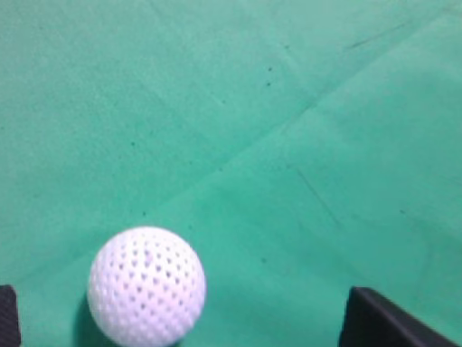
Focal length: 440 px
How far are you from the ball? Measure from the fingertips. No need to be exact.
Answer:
About 2 centimetres
